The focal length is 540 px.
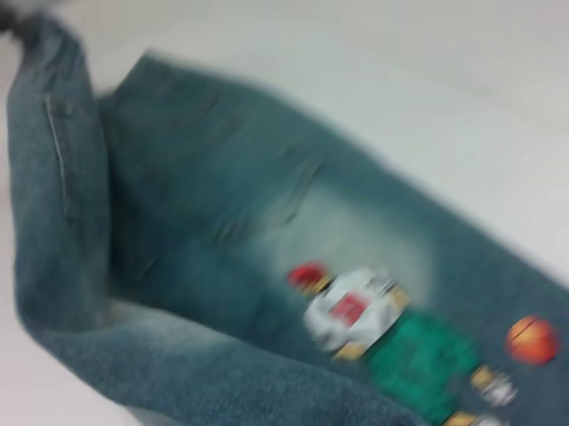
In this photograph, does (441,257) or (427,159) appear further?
(427,159)

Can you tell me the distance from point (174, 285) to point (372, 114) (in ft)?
0.773

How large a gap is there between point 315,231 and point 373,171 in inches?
2.96

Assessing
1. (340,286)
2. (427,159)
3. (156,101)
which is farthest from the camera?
(156,101)

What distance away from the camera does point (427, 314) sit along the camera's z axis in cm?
32.6

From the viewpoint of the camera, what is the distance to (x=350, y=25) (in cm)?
60.2

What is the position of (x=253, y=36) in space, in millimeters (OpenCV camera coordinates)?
(-41, -203, 615)

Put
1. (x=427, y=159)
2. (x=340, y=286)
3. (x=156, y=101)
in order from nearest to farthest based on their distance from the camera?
(x=340, y=286)
(x=427, y=159)
(x=156, y=101)

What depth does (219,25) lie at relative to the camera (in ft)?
2.120

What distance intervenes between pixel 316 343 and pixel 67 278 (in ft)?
0.516

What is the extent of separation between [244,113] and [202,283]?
200 mm

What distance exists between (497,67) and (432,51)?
0.222 ft

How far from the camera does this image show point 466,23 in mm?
571

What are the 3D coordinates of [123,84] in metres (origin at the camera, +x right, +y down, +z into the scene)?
(-0.175, -0.136, 0.567)

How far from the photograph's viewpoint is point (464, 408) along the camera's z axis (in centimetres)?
28.3

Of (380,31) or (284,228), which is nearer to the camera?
(284,228)

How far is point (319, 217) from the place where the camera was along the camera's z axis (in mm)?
401

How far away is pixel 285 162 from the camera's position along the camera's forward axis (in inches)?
17.66

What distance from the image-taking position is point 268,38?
608 mm

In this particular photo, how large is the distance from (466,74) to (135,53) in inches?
14.44

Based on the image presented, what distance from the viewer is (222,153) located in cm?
46.9

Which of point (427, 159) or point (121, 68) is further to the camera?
point (121, 68)

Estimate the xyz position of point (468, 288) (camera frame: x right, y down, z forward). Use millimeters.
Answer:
(110, 46, 334)
